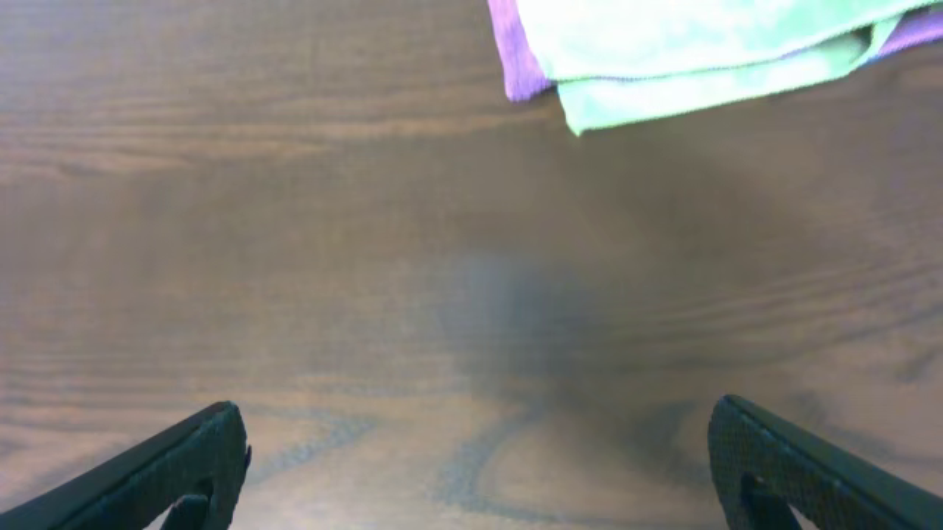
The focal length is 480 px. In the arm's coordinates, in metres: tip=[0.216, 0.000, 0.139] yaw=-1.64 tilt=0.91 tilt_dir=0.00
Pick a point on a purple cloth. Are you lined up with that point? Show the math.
Purple cloth: pixel (918, 30)
Going straight down, the gripper lands at: (497, 479)
Offset right in the picture ≈ 0.256 m
Offset up in the picture ≈ 0.239 m
Picture right, in the arm's axes = (cos(yaw), sin(yaw)) = (cos(-1.64), sin(-1.64)) = (-0.069, -0.998)
Picture up, in the arm's axes = (-sin(yaw), cos(yaw)) = (0.998, -0.069)
Move = offset right × picture right + offset up × picture up = 0.256 × (-0.069, -0.998) + 0.239 × (0.998, -0.069) = (0.221, -0.272) m
Goal = tip + move = (0.216, 0.000) + (0.221, -0.272) = (0.437, -0.272) m
Distance to move = √(0.221² + (-0.272)²) = 0.350 m
Lined up (within 0.02 m)? 0.350 ≥ 0.02, so no
